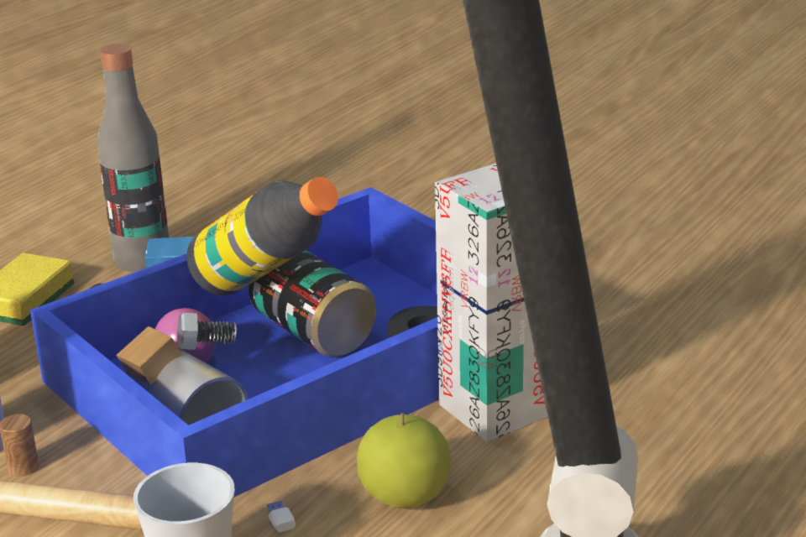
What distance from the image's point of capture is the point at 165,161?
175.1cm

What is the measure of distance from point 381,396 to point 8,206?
626mm

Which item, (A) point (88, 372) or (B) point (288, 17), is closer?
(A) point (88, 372)

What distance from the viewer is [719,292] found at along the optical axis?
56.44 inches

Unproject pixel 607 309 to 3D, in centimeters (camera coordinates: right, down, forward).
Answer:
(19.8, 3.9, 141.1)

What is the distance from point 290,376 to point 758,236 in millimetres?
541

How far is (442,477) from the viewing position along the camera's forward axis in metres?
1.125

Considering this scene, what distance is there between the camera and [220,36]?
7.036 ft

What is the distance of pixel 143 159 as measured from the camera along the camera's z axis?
1.452 m

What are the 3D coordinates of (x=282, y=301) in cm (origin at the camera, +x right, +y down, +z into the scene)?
(-11.0, 3.0, 133.5)

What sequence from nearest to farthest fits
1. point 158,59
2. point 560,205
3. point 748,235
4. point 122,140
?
point 560,205 < point 122,140 < point 748,235 < point 158,59

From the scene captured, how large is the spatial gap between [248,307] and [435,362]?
0.249 m

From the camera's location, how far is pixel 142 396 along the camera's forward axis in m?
1.161

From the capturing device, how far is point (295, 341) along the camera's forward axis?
53.91 inches

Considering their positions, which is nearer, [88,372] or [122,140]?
[88,372]

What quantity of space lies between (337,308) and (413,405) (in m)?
0.118

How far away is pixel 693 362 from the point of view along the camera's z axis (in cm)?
132.3
